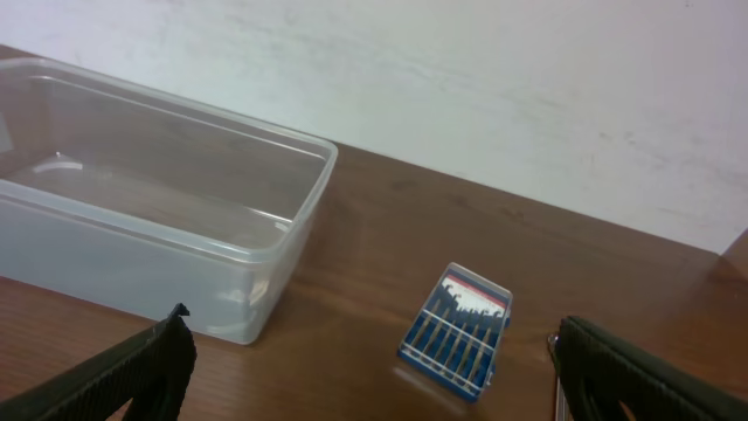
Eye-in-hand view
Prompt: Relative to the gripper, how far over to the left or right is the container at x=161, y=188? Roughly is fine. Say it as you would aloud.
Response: nine inches to the left

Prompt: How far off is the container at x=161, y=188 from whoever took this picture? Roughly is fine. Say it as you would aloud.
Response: sixteen inches

